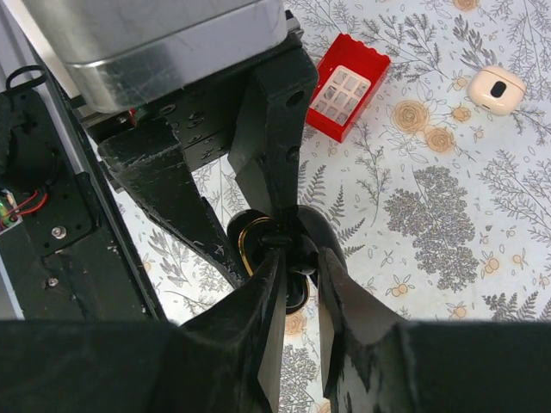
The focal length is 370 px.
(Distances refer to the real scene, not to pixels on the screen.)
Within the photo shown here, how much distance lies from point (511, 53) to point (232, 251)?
1.360 ft

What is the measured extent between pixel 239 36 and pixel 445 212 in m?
0.36

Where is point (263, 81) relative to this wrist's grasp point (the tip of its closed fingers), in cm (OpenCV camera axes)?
(-1.4, -6.0, -2.8)

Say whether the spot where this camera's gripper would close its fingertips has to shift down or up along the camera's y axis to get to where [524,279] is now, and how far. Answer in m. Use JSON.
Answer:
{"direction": "down", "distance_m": 0.053}

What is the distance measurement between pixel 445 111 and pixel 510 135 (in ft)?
0.24

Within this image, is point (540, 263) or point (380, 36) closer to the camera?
point (540, 263)

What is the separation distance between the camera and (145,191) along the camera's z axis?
4.82 inches

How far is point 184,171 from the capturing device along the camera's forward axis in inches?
4.96

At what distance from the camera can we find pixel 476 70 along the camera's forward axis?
402 mm

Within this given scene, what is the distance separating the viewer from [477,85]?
1.245 ft

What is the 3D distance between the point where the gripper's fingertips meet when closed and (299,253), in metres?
0.003

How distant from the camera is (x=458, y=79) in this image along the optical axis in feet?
1.32

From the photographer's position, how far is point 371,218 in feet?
1.27

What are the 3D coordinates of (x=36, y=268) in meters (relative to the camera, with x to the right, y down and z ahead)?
(-0.260, 0.068, 0.423)

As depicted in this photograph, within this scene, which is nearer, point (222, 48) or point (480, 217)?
point (222, 48)

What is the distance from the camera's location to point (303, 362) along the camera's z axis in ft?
1.21

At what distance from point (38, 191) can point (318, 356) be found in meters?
0.36

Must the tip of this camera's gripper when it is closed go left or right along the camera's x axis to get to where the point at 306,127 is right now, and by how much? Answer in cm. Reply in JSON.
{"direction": "right", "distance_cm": 2.5}

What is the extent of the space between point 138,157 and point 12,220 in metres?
0.42

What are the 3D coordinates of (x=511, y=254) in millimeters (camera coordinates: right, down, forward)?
(241, 49, 360)

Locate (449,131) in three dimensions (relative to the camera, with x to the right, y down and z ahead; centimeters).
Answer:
(19.1, -8.2, 39.3)

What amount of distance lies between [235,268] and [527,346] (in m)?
0.15

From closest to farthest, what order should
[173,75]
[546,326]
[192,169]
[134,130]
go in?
[546,326], [173,75], [134,130], [192,169]

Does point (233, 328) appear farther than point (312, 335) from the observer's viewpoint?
No

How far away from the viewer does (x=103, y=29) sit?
0.06 meters

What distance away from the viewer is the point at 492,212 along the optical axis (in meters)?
0.37

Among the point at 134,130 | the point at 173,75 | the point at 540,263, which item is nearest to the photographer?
the point at 173,75
